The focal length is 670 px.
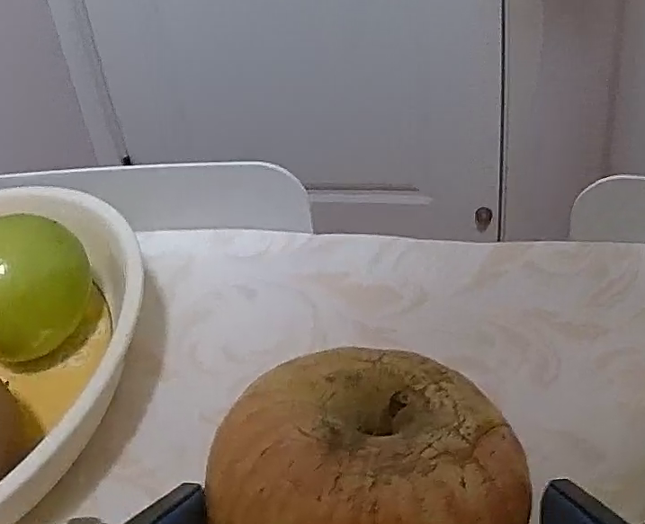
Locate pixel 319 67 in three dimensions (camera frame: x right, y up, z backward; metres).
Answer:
(-0.009, 0.345, -1.158)

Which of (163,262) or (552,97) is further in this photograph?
(552,97)

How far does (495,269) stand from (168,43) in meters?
1.08

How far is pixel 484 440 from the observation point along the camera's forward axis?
12.2 cm

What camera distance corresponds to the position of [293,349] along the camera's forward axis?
232 mm

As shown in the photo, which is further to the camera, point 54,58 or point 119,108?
point 119,108

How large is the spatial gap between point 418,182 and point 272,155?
0.29 meters

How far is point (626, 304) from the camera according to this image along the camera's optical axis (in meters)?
0.23

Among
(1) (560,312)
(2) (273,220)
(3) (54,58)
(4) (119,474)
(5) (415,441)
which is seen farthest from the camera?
(3) (54,58)

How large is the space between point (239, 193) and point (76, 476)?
0.426 feet

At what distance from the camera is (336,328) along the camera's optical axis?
23.8 centimetres

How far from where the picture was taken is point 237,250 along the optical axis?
0.910 feet

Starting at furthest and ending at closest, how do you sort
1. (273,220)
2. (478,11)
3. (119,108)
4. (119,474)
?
(119,108) → (478,11) → (273,220) → (119,474)

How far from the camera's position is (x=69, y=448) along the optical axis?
0.18 meters

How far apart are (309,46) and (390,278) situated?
965 millimetres

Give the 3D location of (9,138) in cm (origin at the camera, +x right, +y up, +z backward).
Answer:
(-55.6, 23.0, -109.0)

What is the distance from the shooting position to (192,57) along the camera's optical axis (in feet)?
3.92

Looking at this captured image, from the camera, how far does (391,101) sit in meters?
1.17

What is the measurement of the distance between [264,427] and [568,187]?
3.878ft

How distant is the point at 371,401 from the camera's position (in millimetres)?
132

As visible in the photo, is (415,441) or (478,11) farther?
(478,11)

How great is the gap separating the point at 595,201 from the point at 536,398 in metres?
0.08

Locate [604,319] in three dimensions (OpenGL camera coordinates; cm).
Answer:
(10.0, -1.9, -22.4)
